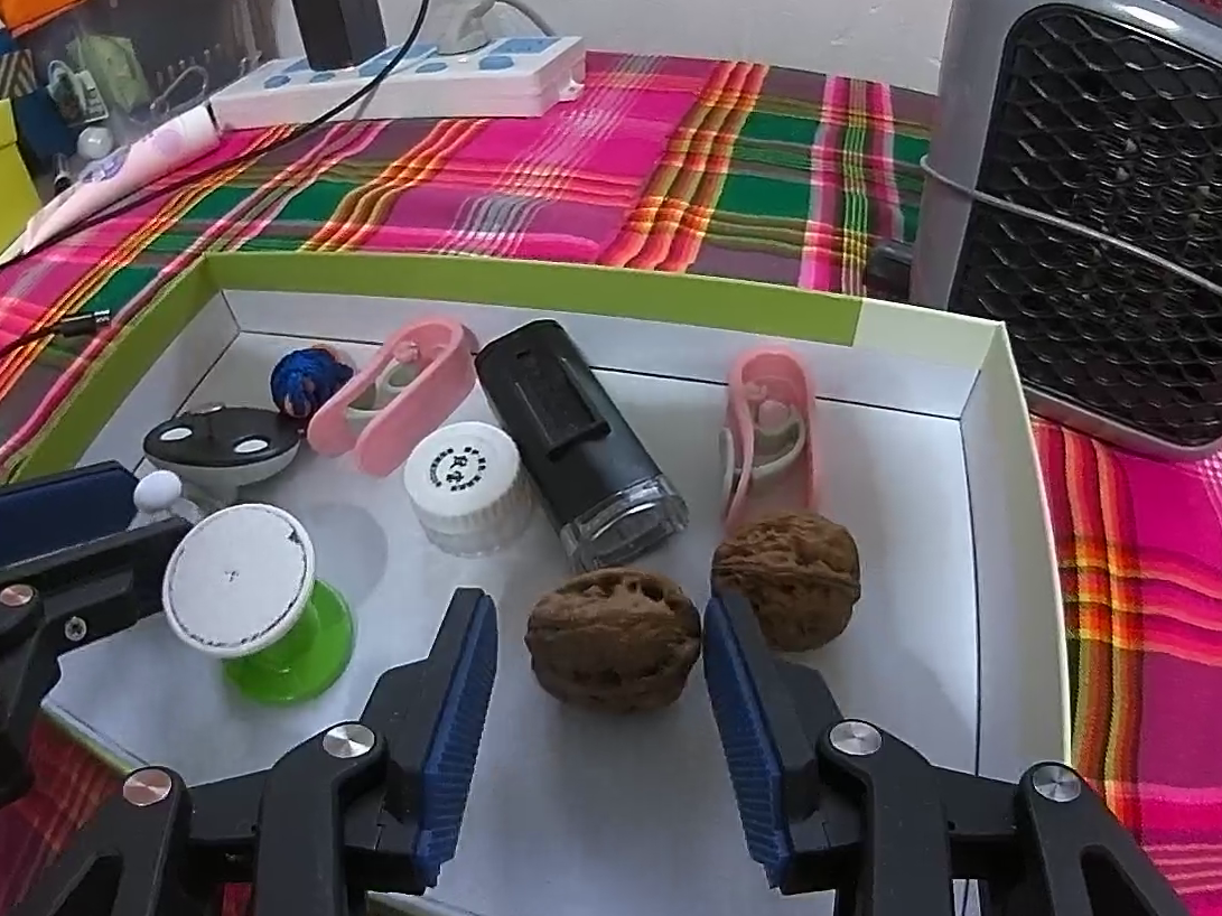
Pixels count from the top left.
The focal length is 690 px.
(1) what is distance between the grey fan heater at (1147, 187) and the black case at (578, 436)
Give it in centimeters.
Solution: 14.4 cm
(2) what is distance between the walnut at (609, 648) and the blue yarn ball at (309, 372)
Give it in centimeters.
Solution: 11.7 cm
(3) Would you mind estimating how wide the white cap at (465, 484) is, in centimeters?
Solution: 2.6 cm
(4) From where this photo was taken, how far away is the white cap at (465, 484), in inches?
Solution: 5.8 in
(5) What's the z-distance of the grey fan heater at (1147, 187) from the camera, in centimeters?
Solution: 11.0 cm
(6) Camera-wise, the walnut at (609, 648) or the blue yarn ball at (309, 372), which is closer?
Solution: the walnut
